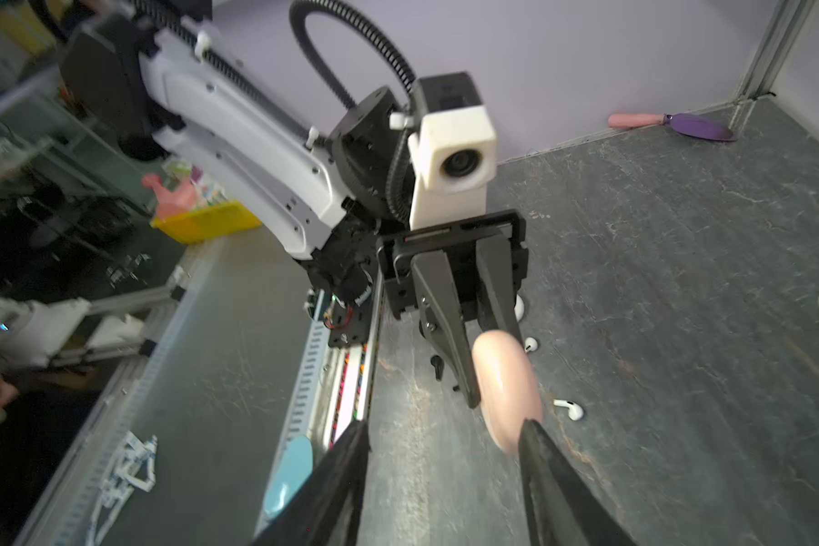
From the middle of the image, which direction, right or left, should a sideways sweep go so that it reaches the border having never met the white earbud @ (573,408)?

Left.

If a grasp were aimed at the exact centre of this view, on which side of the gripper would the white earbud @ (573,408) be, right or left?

Right.

